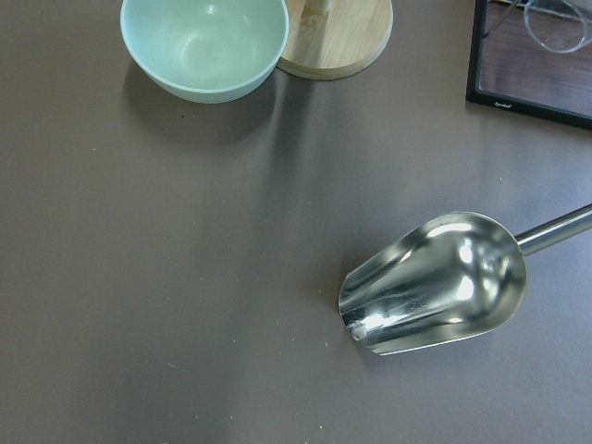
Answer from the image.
(1) Does pixel <65, 380> fall at a range of less than 0.78 m from the camera? Return a boolean.
Solution: True
(2) Pixel <302, 422> nearer to the lens than pixel <118, 67>? Return a boolean.
Solution: True
(3) Depth estimate for pixel <341, 83>, please. Answer in meters.
Solution: Roughly 0.411 m
